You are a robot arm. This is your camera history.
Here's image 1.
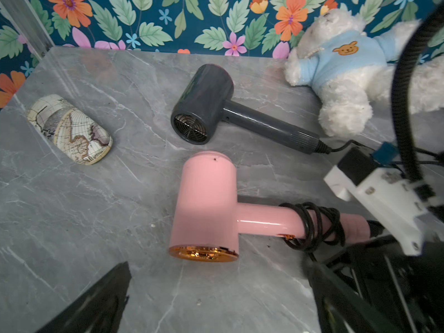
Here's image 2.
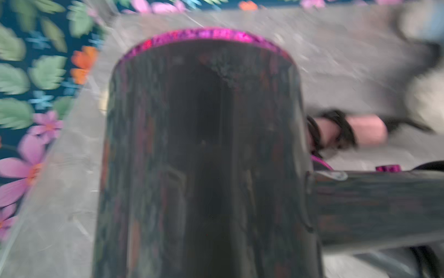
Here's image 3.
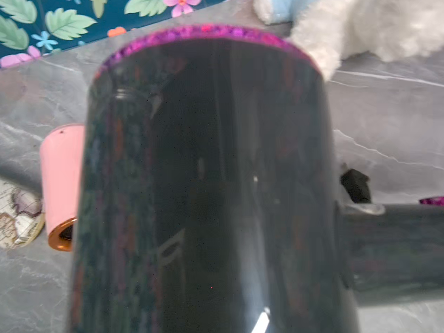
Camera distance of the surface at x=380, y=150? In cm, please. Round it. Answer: Roughly 27 cm from the viewpoint.
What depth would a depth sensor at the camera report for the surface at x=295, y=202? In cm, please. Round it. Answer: Around 6 cm.
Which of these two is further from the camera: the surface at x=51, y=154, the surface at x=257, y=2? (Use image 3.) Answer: Looks like the surface at x=257, y=2.
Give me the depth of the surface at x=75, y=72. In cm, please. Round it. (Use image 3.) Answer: The depth is 39 cm.
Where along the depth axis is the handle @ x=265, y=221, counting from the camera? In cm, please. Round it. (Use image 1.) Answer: Approximately 21 cm.
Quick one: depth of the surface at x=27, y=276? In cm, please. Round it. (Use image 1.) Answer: Close to 21 cm.
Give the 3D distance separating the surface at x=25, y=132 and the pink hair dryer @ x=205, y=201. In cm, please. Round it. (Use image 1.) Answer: The distance is about 35 cm.
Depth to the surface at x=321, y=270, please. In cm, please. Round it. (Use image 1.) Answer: It's 8 cm away.
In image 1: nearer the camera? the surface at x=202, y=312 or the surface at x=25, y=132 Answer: the surface at x=202, y=312
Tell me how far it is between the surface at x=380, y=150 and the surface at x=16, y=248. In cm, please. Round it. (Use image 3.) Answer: About 43 cm.
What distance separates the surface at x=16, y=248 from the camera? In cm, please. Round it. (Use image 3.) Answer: I'd estimate 27 cm.
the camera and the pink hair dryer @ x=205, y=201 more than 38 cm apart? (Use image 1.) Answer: No
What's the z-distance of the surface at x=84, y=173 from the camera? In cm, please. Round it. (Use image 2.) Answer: Roughly 28 cm.
